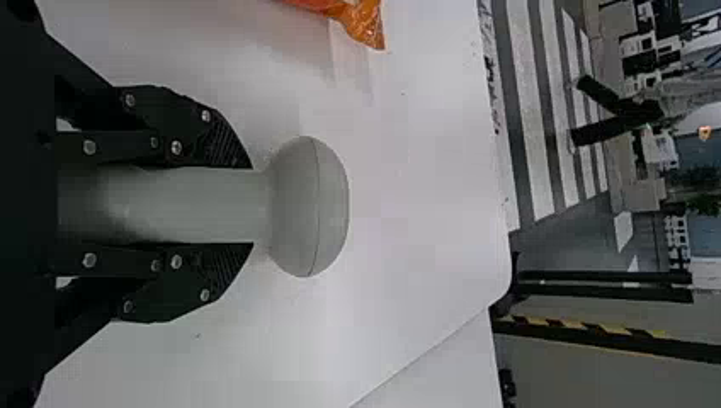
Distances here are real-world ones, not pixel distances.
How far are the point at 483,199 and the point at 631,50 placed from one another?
913.4 cm

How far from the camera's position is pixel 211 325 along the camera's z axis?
0.193 m

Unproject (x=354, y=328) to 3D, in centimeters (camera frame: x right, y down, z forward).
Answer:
(-0.9, 9.3, 26.9)

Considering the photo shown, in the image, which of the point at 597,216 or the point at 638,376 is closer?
the point at 638,376

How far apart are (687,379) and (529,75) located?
239.2cm

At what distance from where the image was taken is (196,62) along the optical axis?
20.1 centimetres

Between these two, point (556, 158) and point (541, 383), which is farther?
point (556, 158)

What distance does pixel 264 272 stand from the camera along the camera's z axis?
0.720 ft

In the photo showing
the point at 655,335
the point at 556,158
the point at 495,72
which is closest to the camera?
the point at 655,335

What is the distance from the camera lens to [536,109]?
3174 mm

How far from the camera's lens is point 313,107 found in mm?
260

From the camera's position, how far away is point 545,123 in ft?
10.859

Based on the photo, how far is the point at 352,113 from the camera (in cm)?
28.9

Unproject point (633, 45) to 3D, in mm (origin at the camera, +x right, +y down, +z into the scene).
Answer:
(5323, -3141, 7294)

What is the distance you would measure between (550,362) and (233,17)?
232.6cm

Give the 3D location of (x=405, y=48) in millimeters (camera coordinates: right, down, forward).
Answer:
(38, -148, 353)

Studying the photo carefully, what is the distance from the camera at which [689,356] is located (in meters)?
1.026

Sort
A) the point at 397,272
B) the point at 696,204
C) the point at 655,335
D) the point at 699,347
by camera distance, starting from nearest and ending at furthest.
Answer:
the point at 397,272
the point at 699,347
the point at 655,335
the point at 696,204

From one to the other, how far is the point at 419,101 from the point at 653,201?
6.480 m

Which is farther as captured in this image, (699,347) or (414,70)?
(699,347)

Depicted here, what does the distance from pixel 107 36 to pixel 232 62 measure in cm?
6.2

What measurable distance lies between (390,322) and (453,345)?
18.7cm

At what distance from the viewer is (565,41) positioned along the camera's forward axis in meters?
4.216
